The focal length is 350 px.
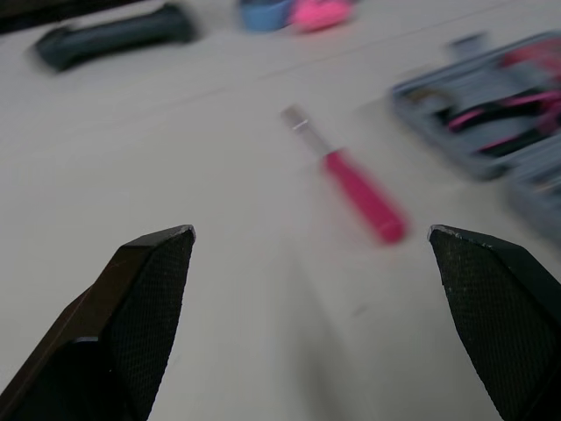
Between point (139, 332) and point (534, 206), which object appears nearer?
point (139, 332)

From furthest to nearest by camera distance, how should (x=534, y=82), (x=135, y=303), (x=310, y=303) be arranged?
(x=534, y=82) > (x=310, y=303) > (x=135, y=303)

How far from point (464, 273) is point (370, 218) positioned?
131mm

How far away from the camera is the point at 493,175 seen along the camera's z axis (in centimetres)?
23.3

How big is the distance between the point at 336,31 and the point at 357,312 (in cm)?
38.2

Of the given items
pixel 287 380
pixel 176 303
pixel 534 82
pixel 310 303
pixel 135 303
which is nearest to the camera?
pixel 135 303

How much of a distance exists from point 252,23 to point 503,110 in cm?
34.1

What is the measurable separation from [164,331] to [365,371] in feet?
0.375

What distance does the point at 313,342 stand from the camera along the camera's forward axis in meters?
0.175

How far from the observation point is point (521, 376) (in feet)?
0.205

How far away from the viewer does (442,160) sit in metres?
0.257

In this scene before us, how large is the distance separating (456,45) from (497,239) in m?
0.301

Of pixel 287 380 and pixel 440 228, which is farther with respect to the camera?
pixel 287 380

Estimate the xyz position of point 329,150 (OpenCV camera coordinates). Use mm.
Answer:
(39, -47, 277)

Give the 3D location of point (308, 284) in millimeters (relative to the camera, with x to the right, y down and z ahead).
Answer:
(16, 43, 199)

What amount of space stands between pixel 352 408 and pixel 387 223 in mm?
102

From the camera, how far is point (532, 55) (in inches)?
12.06

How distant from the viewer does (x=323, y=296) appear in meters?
0.193

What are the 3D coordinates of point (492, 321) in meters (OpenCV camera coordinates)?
(0.044, 0.023, 0.071)

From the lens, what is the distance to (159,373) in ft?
0.242

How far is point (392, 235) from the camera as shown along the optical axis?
0.205 meters

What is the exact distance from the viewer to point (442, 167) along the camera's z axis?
0.251 meters

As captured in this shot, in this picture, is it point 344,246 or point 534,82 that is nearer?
point 344,246
